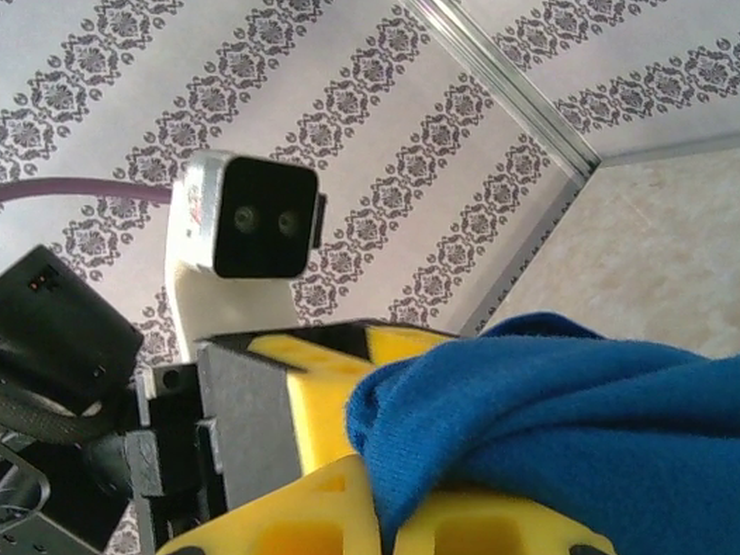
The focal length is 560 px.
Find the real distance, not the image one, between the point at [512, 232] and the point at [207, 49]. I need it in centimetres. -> 50.9 centimetres.
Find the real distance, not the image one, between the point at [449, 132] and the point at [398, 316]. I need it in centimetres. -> 28.3 centimetres.
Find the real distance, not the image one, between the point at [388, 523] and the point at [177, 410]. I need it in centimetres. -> 12.6 centimetres.
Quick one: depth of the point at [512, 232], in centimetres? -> 86.3 centimetres.
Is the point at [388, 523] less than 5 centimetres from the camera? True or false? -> False.
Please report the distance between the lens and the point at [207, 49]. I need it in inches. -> 28.0 inches.
